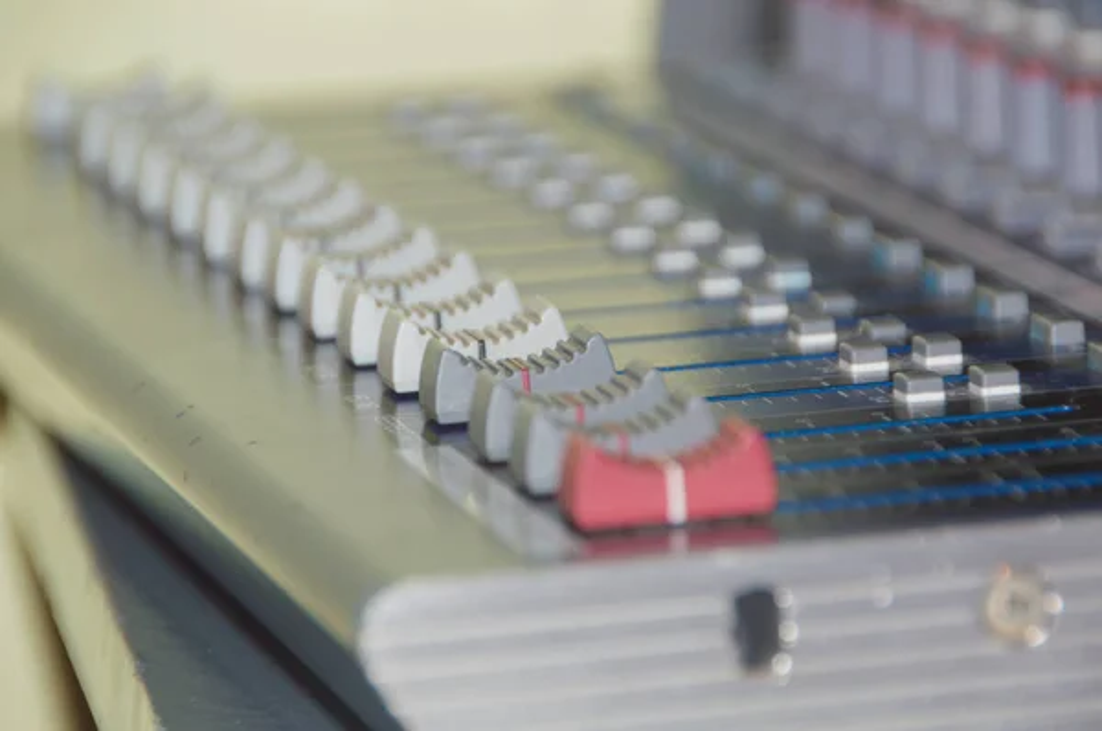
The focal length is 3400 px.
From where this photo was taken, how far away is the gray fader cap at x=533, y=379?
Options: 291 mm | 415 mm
415 mm
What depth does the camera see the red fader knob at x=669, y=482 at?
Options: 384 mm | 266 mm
384 mm
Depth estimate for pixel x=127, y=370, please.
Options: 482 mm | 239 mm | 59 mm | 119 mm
482 mm
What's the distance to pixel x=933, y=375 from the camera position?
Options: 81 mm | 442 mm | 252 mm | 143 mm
442 mm
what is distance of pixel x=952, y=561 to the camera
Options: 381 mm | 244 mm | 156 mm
381 mm
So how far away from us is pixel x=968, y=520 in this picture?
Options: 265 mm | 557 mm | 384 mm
384 mm
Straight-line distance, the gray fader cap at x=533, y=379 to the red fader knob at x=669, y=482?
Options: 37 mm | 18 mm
37 mm
